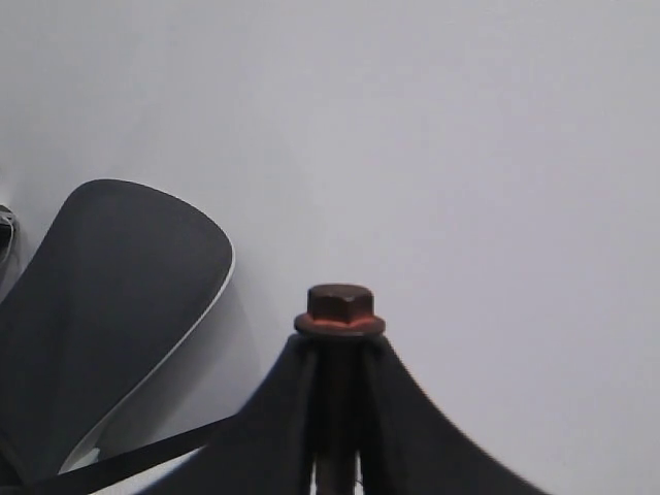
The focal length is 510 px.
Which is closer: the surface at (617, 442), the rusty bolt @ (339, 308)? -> the rusty bolt @ (339, 308)
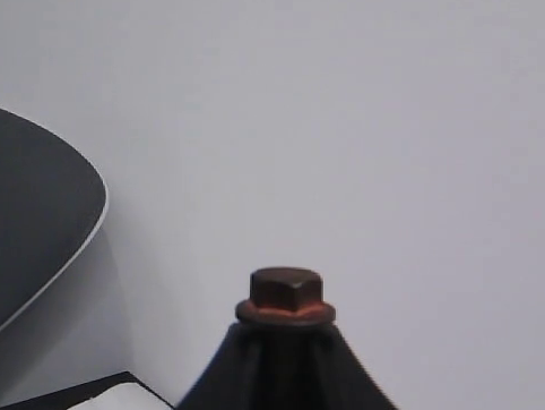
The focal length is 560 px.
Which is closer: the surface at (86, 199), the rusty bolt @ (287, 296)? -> the rusty bolt @ (287, 296)
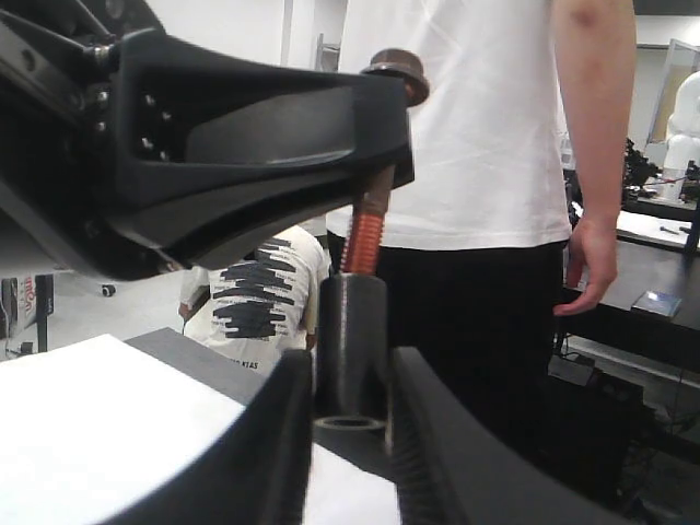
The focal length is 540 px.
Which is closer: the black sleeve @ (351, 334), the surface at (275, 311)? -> the black sleeve @ (351, 334)
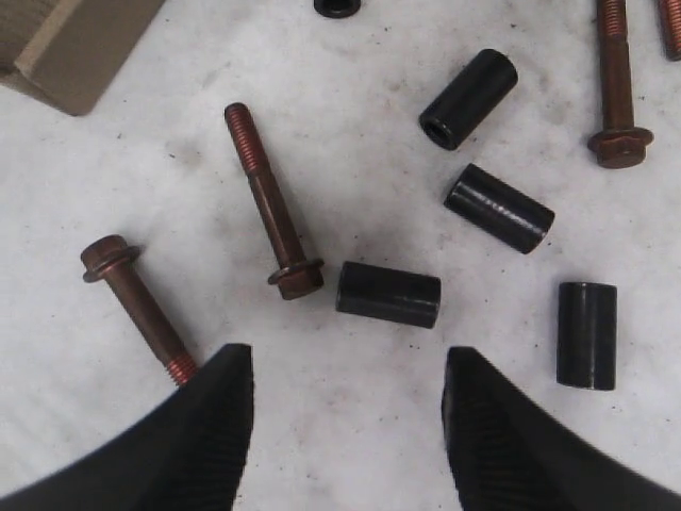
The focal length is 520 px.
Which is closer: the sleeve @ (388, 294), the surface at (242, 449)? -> the surface at (242, 449)
